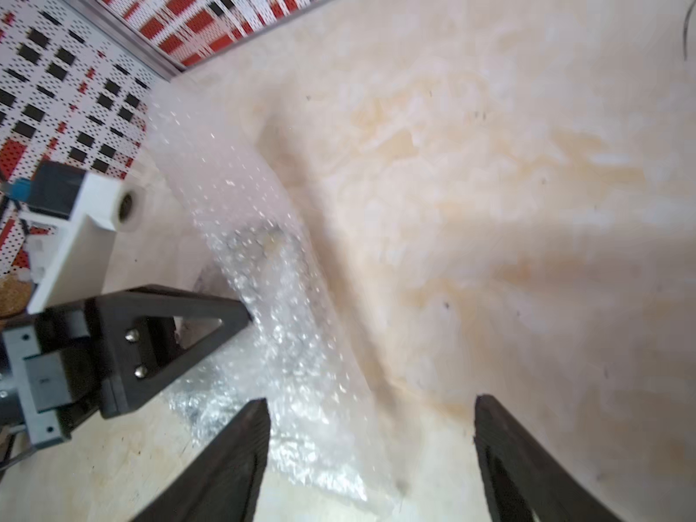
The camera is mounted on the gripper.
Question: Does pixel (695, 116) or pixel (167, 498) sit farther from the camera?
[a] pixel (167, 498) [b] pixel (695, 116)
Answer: b

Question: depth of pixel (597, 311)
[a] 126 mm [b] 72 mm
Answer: a

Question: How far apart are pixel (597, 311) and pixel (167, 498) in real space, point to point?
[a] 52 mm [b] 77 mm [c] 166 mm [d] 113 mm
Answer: c

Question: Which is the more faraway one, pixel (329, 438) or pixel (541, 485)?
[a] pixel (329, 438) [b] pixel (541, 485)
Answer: a

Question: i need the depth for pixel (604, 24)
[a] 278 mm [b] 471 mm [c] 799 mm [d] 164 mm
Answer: d

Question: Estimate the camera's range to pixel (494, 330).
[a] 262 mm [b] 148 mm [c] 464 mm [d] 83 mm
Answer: b

